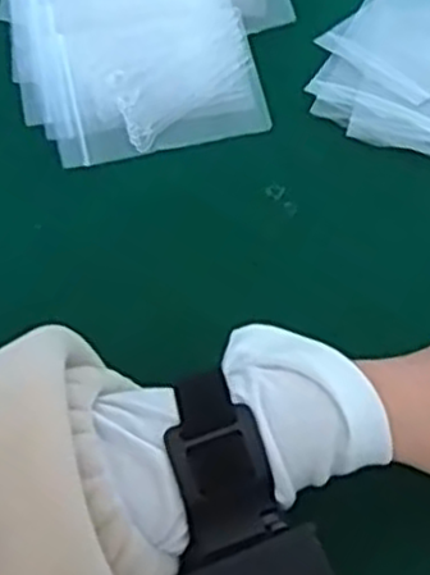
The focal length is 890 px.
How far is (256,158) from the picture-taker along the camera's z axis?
0.50 meters

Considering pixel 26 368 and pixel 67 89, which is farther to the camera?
pixel 67 89

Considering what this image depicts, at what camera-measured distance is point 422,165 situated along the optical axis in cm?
49.2

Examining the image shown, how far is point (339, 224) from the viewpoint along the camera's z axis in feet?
1.65

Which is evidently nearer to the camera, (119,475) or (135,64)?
(119,475)

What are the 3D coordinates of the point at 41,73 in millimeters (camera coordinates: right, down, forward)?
(-100, -124, 511)

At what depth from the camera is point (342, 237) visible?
0.50 metres

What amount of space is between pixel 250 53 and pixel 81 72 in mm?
100

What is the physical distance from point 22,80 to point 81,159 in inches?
2.52

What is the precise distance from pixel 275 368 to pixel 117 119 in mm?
208

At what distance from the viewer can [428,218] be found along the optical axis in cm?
49.8

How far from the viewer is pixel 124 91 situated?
1.652 feet

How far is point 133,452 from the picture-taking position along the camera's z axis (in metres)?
0.34

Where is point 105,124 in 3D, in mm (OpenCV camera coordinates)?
(-62, -92, 501)

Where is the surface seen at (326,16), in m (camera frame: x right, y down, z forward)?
(0.071, -0.172, 0.549)

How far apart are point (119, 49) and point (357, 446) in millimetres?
282

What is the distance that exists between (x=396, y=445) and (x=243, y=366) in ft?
0.22

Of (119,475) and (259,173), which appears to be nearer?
(119,475)

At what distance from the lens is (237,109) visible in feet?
1.66

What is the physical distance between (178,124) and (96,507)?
0.25 meters

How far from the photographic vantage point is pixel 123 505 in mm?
341
